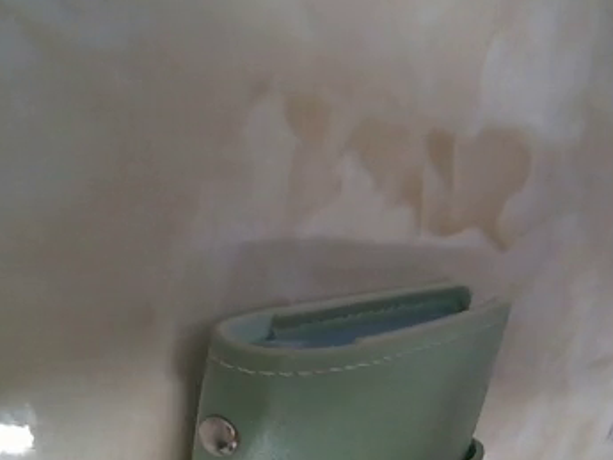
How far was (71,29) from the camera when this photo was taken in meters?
0.087

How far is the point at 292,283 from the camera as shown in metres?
0.125

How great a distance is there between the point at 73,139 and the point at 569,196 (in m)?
0.133

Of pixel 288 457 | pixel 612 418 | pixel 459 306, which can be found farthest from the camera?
pixel 612 418

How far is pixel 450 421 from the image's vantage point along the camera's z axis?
13.9cm

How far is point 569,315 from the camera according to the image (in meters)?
0.202

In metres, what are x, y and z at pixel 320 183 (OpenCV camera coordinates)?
(0.002, -0.008, 0.122)

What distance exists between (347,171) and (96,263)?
4.8 cm

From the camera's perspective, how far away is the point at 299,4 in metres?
0.108

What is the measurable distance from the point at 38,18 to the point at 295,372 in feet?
0.192

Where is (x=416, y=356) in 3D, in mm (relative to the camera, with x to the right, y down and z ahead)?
(20, 22, 123)

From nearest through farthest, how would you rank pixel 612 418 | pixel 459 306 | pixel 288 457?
pixel 288 457 < pixel 459 306 < pixel 612 418

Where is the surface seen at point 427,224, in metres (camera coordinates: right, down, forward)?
(0.025, -0.001, 0.145)

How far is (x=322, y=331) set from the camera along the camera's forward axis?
0.124 meters

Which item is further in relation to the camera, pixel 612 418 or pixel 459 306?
pixel 612 418

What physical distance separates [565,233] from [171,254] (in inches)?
4.71

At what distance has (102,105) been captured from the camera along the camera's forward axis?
9.3cm

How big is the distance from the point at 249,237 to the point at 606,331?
15.7cm

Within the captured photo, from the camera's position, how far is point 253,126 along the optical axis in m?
0.109

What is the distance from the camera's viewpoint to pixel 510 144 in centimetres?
15.6

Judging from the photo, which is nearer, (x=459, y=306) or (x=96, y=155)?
(x=96, y=155)

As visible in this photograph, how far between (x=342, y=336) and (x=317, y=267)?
0.013 metres

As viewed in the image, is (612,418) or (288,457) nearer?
(288,457)
